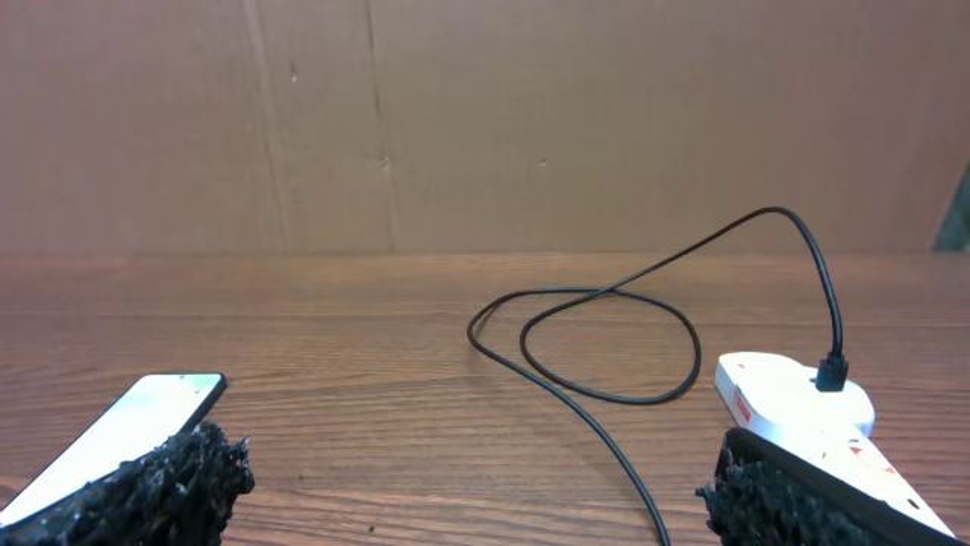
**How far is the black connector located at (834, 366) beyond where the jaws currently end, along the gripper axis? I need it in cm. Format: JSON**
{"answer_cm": 17.4}

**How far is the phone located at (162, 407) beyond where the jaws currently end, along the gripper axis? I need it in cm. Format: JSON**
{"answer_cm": 22.6}

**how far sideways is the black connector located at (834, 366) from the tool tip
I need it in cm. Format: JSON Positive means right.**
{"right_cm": 21.3}

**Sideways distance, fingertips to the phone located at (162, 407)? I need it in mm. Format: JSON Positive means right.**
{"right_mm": -247}

